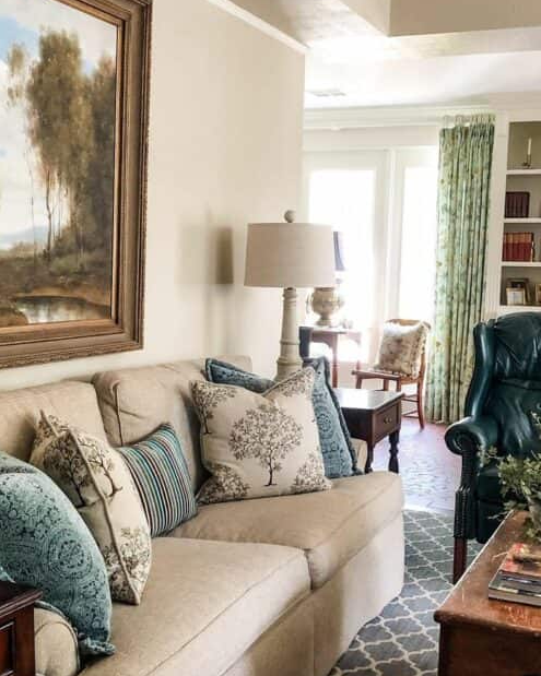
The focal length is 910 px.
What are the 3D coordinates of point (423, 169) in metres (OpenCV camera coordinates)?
(1.22, -1.34, 7.32)

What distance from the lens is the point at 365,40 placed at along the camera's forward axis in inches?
168

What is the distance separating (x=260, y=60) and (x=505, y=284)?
356cm

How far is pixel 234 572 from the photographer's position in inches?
91.3

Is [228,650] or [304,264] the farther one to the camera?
[304,264]

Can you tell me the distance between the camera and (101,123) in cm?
302

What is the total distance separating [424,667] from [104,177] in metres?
1.90

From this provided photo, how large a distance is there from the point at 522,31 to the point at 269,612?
2.82 metres

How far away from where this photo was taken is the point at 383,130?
7378 millimetres

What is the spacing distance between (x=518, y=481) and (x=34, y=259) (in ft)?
5.09

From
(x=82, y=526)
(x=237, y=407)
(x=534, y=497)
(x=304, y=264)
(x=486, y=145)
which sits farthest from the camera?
(x=486, y=145)

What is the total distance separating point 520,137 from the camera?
7056 millimetres

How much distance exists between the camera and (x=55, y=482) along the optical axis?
2.17 meters

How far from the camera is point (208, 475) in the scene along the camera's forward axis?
10.3 feet

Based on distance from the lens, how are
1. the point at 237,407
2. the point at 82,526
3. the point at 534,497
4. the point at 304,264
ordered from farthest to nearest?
the point at 304,264, the point at 237,407, the point at 534,497, the point at 82,526

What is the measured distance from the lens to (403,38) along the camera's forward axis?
13.6 feet

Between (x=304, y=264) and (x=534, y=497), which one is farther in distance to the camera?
(x=304, y=264)

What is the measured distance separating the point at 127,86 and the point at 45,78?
423mm

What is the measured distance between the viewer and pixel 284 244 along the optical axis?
3.65m

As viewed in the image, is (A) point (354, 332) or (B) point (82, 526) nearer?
(B) point (82, 526)

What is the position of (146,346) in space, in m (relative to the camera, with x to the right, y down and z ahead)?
(-0.46, 0.03, 3.43)

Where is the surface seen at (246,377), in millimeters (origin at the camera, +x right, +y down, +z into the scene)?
(-88, 146, 3369)

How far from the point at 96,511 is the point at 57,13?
1.55 meters
